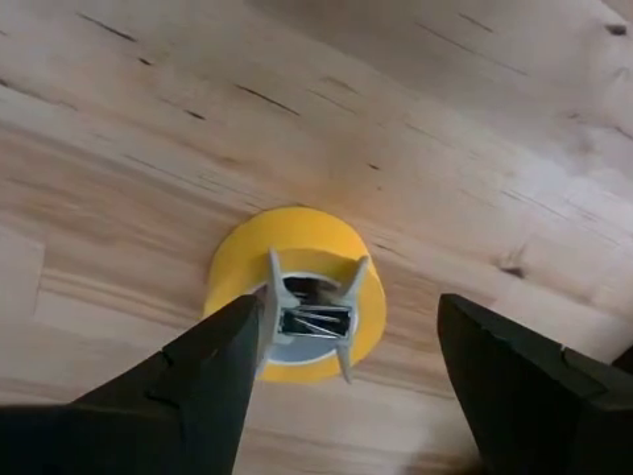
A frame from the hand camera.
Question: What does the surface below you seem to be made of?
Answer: Wood

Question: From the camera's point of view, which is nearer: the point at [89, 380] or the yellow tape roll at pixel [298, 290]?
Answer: yellow tape roll at pixel [298, 290]

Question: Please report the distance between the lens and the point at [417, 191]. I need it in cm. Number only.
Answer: 14.7

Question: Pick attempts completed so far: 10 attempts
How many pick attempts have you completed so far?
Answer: I have completed 10 pick attempts so far.

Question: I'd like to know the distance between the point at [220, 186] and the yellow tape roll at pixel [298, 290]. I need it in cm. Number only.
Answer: 4.2

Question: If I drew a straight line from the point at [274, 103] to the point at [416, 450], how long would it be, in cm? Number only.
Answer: 21.1

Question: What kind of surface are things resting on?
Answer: They are on a light brown surface with wood grain and dark knots.

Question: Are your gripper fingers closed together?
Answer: No, they're apart.

